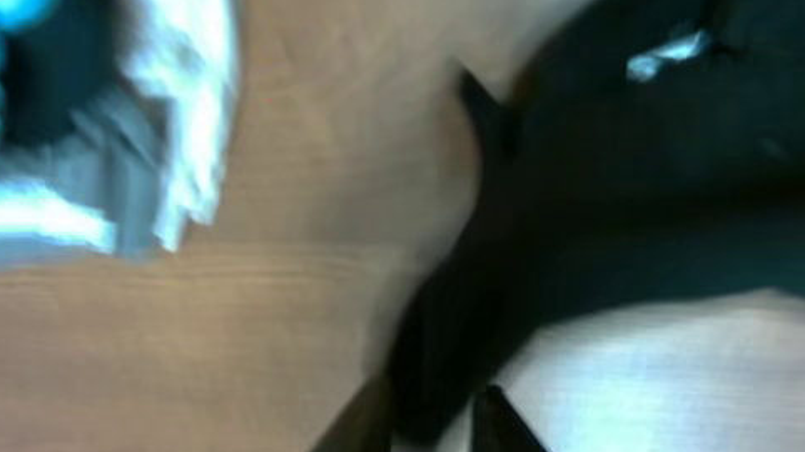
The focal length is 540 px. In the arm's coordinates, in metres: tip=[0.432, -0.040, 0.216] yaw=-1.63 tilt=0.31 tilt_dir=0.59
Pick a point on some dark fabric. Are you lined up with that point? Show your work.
Dark fabric: pixel (59, 70)
Going straight down, the gripper lands at: (507, 191)
Offset right in the image ≈ -0.201 m
Offset up in the image ≈ 0.063 m
Image right, in the arm's axes = (cos(yaw), sin(yaw)) = (cos(-1.63), sin(-1.63)) = (-0.059, -0.998)
Image up, in the arm's axes = (-sin(yaw), cos(yaw)) = (0.998, -0.059)
Move = offset right × image right + offset up × image up = -0.201 × (-0.059, -0.998) + 0.063 × (0.998, -0.059) = (0.075, 0.197) m
Goal = tip + move = (0.432, -0.040) + (0.075, 0.197) = (0.507, 0.157) m
Length of the move = √(0.075² + 0.197²) = 0.211 m
Lined up (within 0.02 m)? 0.211 ≥ 0.02, so no
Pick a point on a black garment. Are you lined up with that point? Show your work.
Black garment: pixel (760, 170)
Going straight down, the gripper lands at: (507, 191)
Offset right in the image ≈ 0.131 m
Offset up in the image ≈ 0.018 m
Image right, in the arm's axes = (cos(yaw), sin(yaw)) = (cos(-1.63), sin(-1.63)) = (-0.059, -0.998)
Image up, in the arm's axes = (-sin(yaw), cos(yaw)) = (0.998, -0.059)
Move = offset right × image right + offset up × image up = 0.131 × (-0.059, -0.998) + 0.018 × (0.998, -0.059) = (0.010, -0.132) m
Goal = tip + move = (0.432, -0.040) + (0.010, -0.132) = (0.442, -0.172) m
Length of the move = √(0.010² + (-0.132)²) = 0.132 m
Lined up (within 0.02 m)? 0.132 ≥ 0.02, so no
